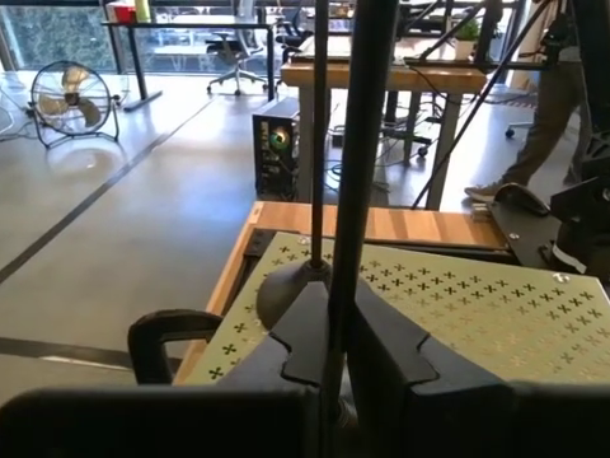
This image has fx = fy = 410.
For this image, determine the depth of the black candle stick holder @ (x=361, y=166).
Estimated at 73 millimetres.
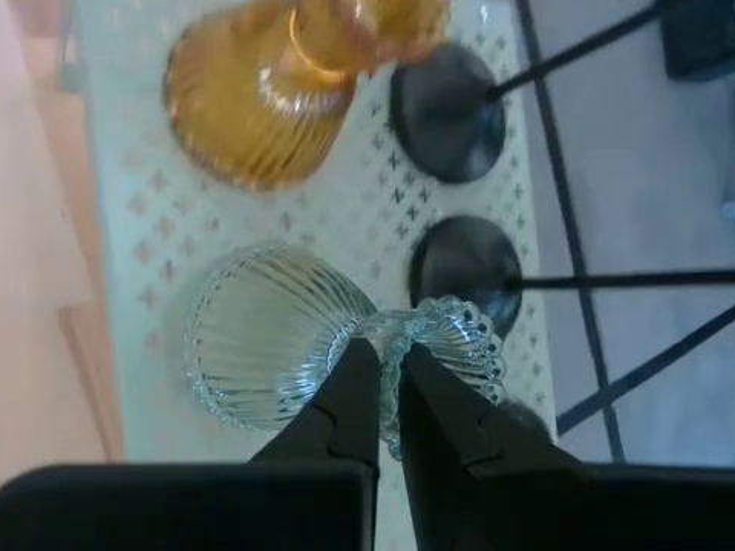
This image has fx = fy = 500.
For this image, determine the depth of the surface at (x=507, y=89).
Estimated at 222 millimetres.
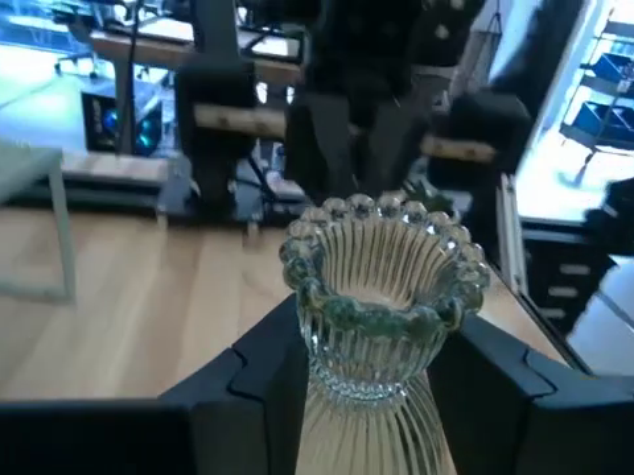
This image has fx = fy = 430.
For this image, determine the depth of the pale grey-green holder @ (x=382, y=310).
Estimated at 79 millimetres.
